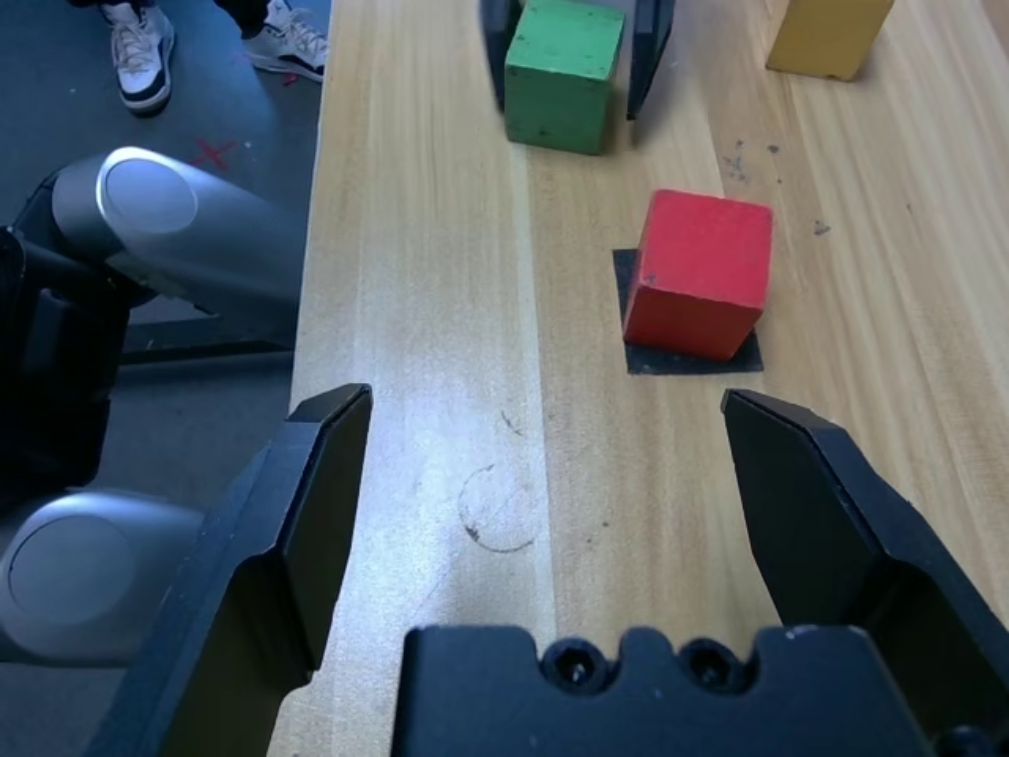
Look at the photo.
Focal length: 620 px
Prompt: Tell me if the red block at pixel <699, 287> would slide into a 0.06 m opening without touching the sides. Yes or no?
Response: Yes

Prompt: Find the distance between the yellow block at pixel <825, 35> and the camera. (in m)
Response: 0.270

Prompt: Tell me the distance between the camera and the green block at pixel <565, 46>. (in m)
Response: 0.246

